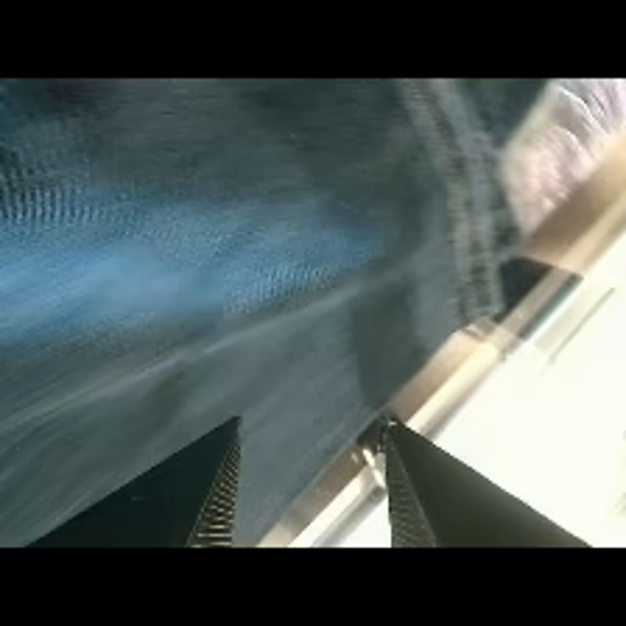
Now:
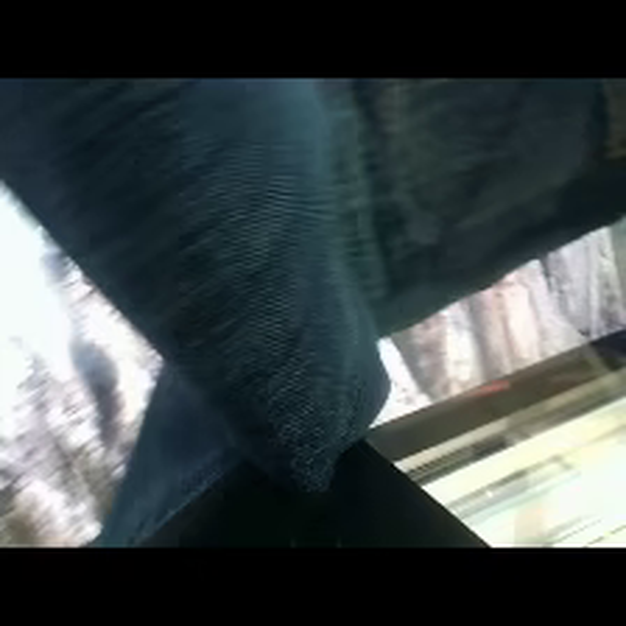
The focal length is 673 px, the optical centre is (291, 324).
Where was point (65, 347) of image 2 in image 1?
out of view
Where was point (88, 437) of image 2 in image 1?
out of view
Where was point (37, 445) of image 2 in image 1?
out of view
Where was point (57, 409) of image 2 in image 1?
out of view
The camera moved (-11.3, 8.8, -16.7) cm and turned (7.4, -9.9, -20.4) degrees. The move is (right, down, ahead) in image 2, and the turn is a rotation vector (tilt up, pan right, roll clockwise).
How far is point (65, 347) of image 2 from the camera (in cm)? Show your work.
Same point in image 1: out of view, so can't triangulate
Depth ≈ 40.4 cm
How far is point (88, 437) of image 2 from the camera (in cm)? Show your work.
Same point in image 1: out of view, so can't triangulate
Depth ≈ 42.6 cm
